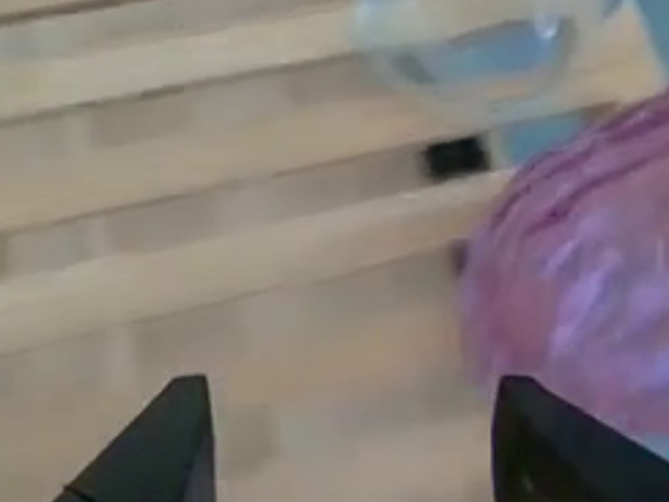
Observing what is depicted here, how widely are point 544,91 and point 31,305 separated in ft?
0.460

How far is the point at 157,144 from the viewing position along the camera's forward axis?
0.704ft

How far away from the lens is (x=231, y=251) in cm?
20.7

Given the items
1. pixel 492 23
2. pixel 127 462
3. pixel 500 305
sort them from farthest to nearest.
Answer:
pixel 492 23
pixel 500 305
pixel 127 462

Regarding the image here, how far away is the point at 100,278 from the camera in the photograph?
199 mm

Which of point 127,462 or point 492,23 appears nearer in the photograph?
point 127,462

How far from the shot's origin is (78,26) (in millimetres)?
223

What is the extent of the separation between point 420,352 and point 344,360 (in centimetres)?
1.9

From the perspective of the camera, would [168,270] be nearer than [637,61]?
Yes

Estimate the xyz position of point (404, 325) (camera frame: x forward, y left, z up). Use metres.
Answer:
(0.212, -0.016, -0.018)

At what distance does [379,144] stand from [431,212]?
0.022m

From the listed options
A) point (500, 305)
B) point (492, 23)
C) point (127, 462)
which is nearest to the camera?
point (127, 462)

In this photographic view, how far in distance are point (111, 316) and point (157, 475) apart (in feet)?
0.419

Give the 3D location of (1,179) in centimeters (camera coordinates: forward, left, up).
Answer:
(20.3, 7.8, 1.7)

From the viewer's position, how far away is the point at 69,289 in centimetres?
19.7

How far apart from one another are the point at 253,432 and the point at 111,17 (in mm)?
111

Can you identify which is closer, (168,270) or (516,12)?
(168,270)

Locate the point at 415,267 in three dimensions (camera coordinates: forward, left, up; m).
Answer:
(0.218, -0.019, -0.004)

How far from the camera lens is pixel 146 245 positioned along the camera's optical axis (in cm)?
20.8

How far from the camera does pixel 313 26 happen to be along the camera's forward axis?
234mm

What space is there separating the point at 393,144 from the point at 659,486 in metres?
0.157

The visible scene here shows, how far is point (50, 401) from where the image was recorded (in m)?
0.188

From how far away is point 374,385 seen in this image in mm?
206
